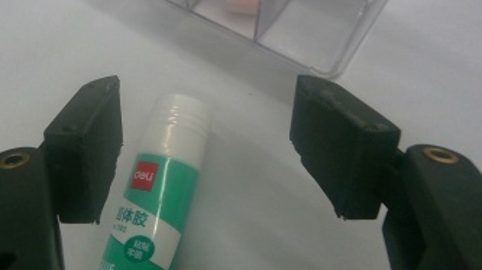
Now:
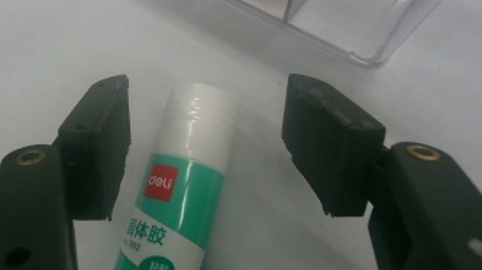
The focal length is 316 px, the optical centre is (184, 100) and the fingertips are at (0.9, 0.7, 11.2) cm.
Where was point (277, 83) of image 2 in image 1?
[248, 94]
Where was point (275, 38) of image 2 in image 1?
[247, 55]
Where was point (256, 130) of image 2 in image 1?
[230, 135]
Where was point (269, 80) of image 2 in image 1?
[241, 91]
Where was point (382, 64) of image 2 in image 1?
[338, 77]
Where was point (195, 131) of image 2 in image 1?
[173, 133]
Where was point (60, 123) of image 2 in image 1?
[46, 125]
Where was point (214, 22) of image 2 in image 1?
[195, 42]
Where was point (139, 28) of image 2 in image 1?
[130, 48]
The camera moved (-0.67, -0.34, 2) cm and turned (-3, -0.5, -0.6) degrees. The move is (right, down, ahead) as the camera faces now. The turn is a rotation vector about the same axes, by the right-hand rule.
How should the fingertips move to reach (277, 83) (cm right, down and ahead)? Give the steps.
Same point in image 1: (248, 94)
Lens distortion: small
With the camera's turn undone = (248, 94) rotated by (3, 0.5, 0.6) degrees = (251, 78)
Disparity in x = 251 - 277 = -26 px
Pixels from centre = 251 - 184 = 67 px
Depth = (focal length · move right - pixels from centre · move ahead) / disparity = (316 · (-0.67) - 67 · 2) / (-26) = (-211.72 - 134) / (-26) = -345.72 / (-26) = 13.3 cm
Right of the camera = (x - centre x) · depth / focal length = (277 - 184) · 13.3 / 316 = 3.9 cm
Down from the camera = (y - centre y) · depth / focal length = (83 - 100) · 13.3 / 316 = -0.7 cm
From the fingertips = (right, down, depth) - fingertips = (3.9, -0.7, 13.3) - (0.9, 0.7, 11.2) = (3.0, -1.4, 2.1) cm
Would closing now pinch that exact spot? no
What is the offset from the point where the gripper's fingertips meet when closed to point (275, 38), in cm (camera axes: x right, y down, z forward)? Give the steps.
Same point in image 1: (247, 55)
Lens distortion: small
With the camera's turn undone = (247, 55) rotated by (3, 0.5, 0.6) degrees = (251, 39)
Disparity in x = 251 - 275 = -24 px
Pixels from centre = 251 - 184 = 67 px
Depth = (focal length · move right - pixels from centre · move ahead) / disparity = (316 · (-0.67) - 67 · 2) / (-24) = (-211.72 - 134) / (-24) = -345.72 / (-24) = 14.4 cm
Right of the camera = (x - centre x) · depth / focal length = (275 - 184) · 14.4 / 316 = 4.1 cm
Down from the camera = (y - centre y) · depth / focal length = (38 - 100) · 14.4 / 316 = -2.8 cm
From the fingertips = (right, down, depth) - fingertips = (4.1, -2.8, 14.4) - (0.9, 0.7, 11.2) = (3.2, -3.5, 3.2) cm
Would closing now pinch that exact spot? no
